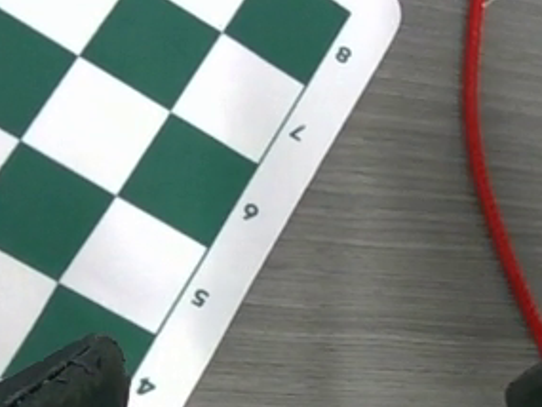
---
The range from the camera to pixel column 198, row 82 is 12.5 inches.
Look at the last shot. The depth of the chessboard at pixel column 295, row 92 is 12.7 inches.
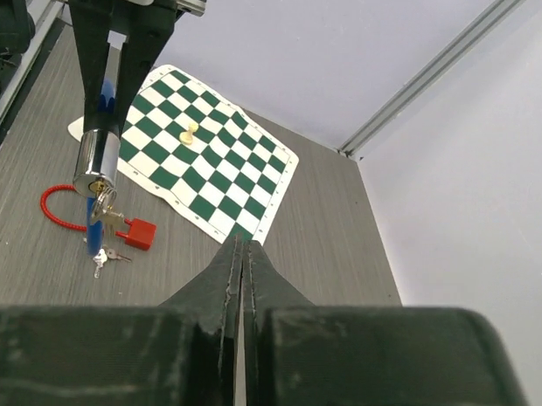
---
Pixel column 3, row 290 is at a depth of 14.1 inches.
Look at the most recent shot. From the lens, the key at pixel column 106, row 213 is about 9.0 inches away.
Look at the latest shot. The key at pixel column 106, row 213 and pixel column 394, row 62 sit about 31.1 inches from each other.
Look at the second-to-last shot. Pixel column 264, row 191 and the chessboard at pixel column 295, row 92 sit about 1.6 inches from each other.
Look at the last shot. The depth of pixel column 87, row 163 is 8.8 inches.
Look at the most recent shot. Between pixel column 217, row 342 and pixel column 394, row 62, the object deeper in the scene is pixel column 394, row 62.
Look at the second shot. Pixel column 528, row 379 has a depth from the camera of 22.1 inches.
